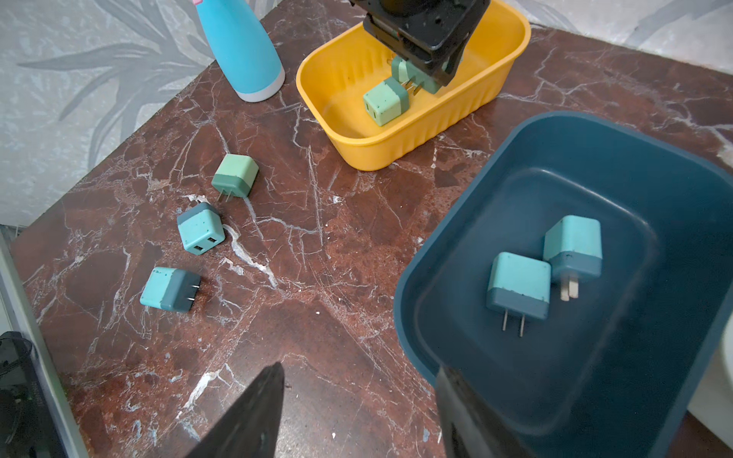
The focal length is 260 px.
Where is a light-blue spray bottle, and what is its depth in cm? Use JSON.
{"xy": [240, 43], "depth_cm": 33.6}
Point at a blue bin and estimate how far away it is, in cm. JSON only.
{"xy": [589, 385], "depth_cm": 19.9}
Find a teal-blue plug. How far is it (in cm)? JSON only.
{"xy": [517, 296], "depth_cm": 21.0}
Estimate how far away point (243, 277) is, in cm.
29.4
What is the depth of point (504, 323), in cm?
22.5
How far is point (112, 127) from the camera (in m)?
0.460
